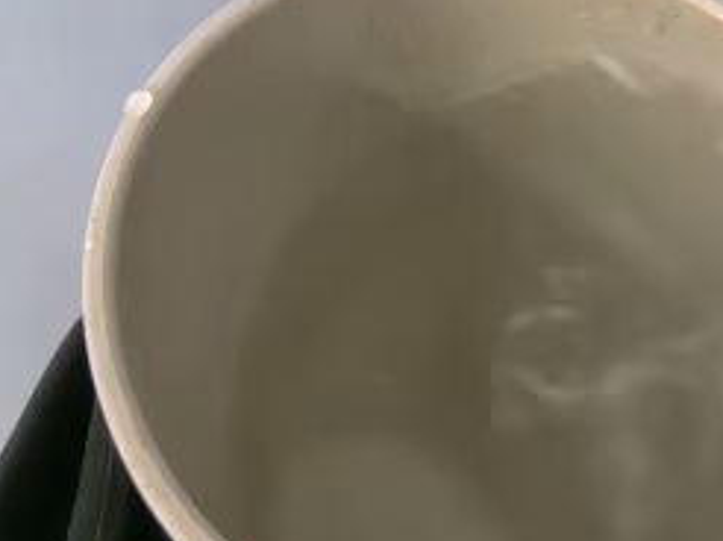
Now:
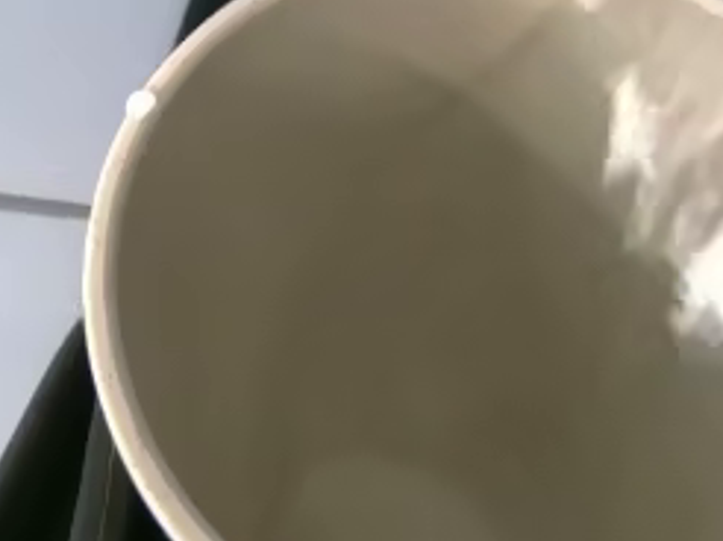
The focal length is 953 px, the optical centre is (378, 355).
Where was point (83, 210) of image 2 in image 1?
hidden
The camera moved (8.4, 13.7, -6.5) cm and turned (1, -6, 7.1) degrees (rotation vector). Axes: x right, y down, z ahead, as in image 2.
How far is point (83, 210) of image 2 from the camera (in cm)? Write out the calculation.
In image 1: hidden, so can't triangulate
Depth ≈ 44.1 cm
